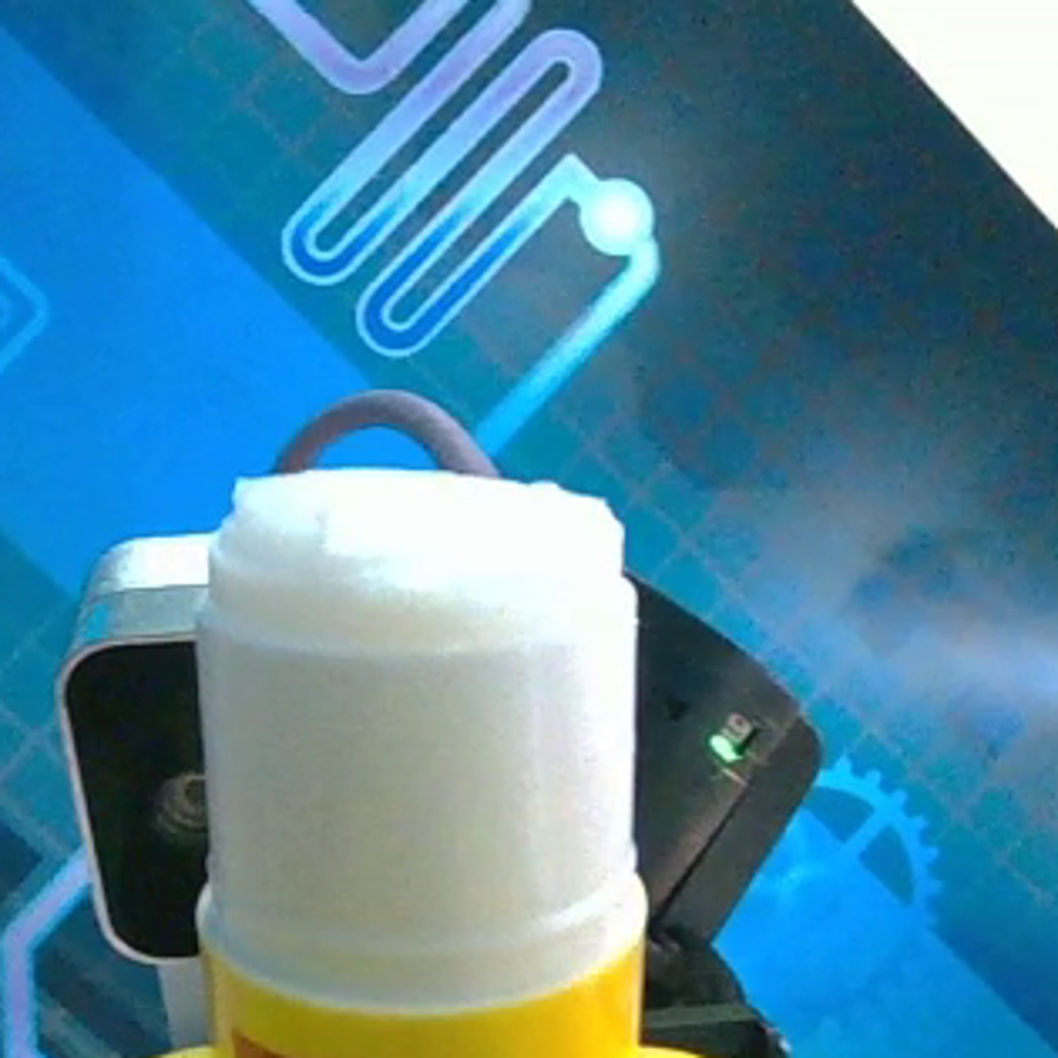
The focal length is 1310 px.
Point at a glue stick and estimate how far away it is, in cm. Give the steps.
Location: (421, 908)
Endpoints: (210, 970), (640, 965)
Size in pixels = √((640 - 210)² + (970 - 965)²) = 430 px
Real size ≈ 2.2 cm
Depth = focal length · real size / size in pixels = 1310 · 2.2 / 430 = 6.7 cm
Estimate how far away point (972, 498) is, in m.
0.737
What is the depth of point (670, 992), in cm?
24.6
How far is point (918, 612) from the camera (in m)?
0.738
